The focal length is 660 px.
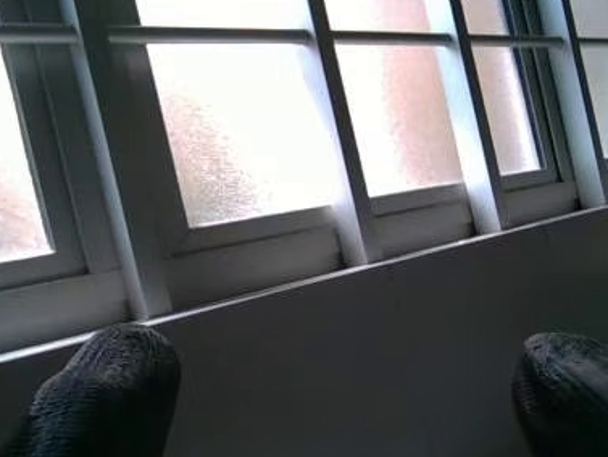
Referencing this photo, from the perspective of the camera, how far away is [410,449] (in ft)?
1.579

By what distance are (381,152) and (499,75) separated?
232mm

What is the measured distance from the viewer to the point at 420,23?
70.1 centimetres

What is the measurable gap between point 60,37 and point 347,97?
266mm

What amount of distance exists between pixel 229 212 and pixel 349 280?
0.405 feet

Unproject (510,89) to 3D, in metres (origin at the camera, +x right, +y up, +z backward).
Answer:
(0.245, 0.164, -0.793)

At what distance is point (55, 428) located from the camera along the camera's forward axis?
6.8 cm

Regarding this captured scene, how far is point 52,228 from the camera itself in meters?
0.452

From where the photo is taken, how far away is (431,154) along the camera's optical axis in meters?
0.684

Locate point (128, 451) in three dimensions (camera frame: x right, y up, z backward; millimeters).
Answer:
(-21, -27, -78)

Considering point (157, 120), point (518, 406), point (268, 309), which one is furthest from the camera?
point (157, 120)

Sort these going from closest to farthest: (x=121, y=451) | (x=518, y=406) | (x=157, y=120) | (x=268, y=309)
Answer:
1. (x=121, y=451)
2. (x=518, y=406)
3. (x=268, y=309)
4. (x=157, y=120)

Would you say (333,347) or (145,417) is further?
(333,347)

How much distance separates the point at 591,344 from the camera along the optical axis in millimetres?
90

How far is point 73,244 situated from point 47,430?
0.411 metres

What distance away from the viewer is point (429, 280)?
0.520 metres

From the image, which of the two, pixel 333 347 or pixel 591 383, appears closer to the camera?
pixel 591 383

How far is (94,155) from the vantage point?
0.469 meters

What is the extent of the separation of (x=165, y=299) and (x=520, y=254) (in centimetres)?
32.3

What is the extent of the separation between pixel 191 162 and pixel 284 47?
0.139 m

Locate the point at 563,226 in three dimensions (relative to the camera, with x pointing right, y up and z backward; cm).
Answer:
(25.3, 0.1, -64.0)

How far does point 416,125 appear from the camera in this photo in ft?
2.227

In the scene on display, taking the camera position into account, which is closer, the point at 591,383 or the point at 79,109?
the point at 591,383
